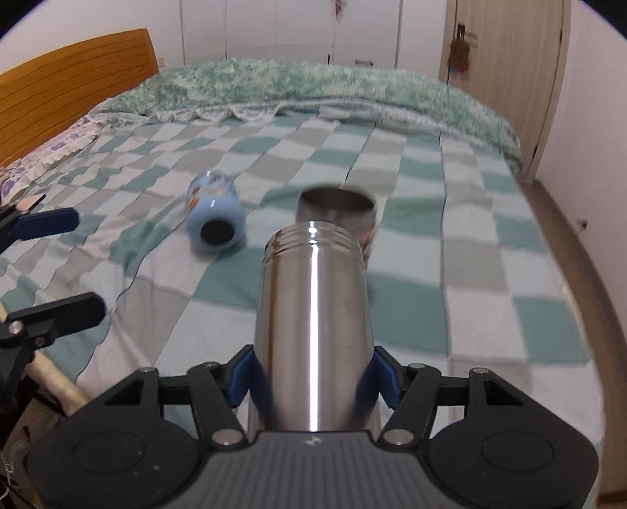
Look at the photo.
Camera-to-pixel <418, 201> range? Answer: 473 mm
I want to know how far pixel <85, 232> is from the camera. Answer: 408 mm
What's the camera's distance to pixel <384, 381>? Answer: 108 mm
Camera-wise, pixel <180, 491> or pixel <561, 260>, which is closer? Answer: pixel <180, 491>
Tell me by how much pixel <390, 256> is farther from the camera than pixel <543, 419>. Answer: 331 mm
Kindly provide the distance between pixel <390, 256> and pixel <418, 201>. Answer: 162 mm
